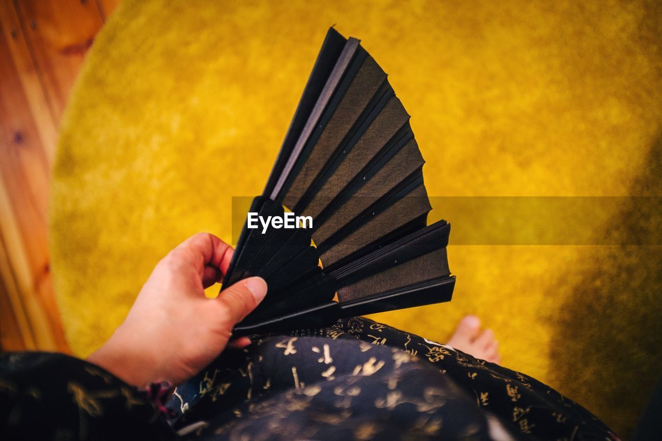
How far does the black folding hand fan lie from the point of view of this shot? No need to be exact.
Roughly 0.32 metres

